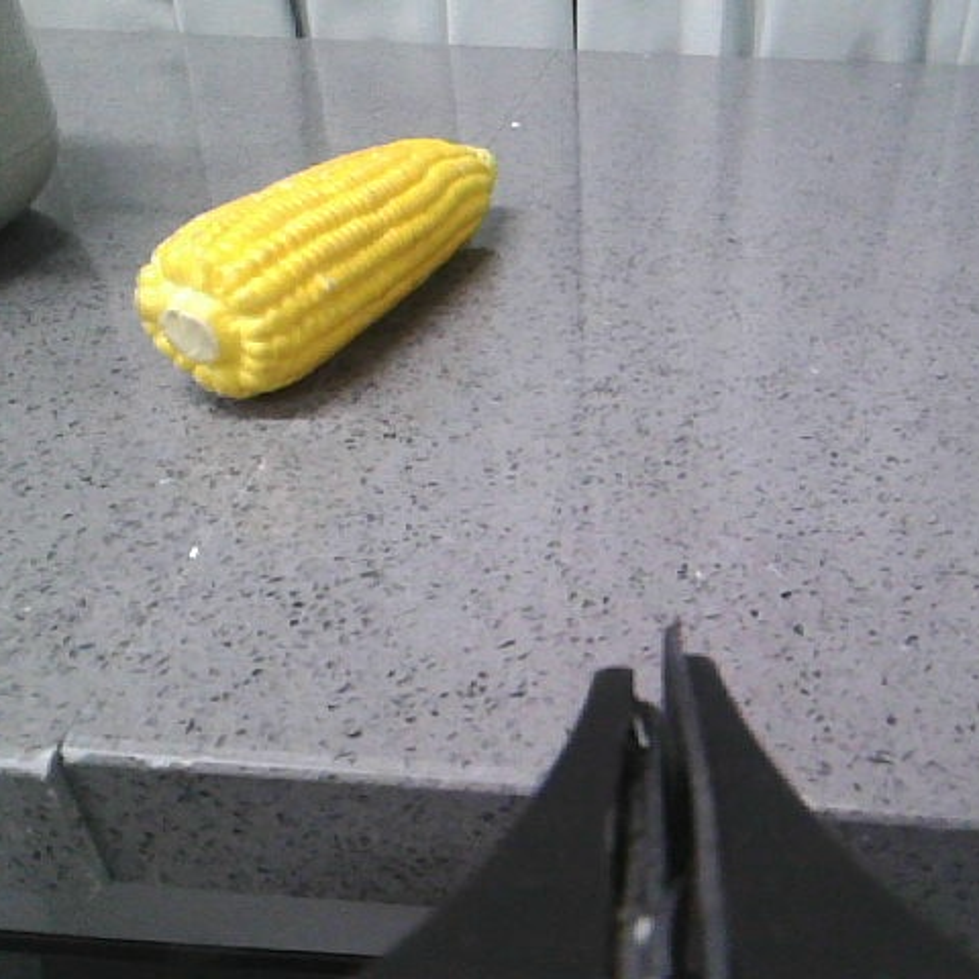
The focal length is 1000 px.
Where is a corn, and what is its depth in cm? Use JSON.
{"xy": [270, 280], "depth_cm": 26.7}
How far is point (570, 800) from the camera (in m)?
0.084
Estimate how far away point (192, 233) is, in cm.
27.0
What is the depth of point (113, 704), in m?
0.193
